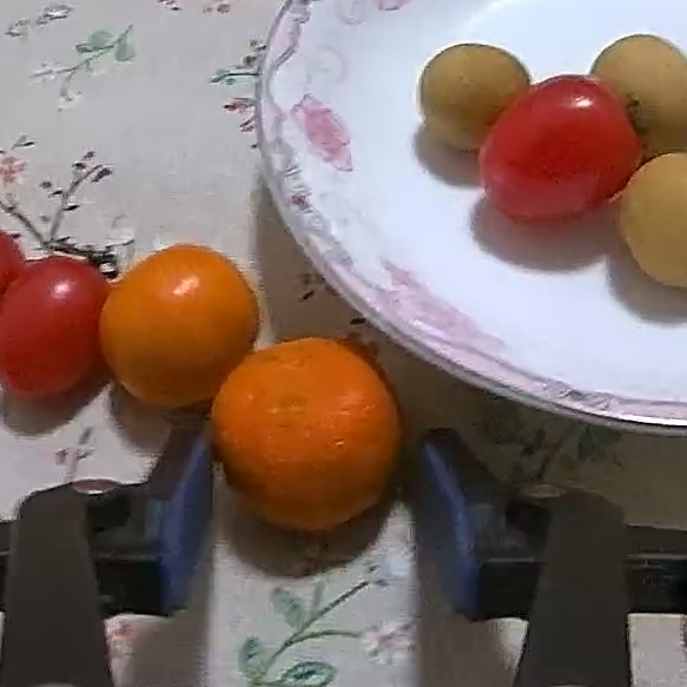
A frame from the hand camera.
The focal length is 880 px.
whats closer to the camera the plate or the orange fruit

the plate

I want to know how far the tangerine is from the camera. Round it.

15 centimeters

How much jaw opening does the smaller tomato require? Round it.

4 centimeters

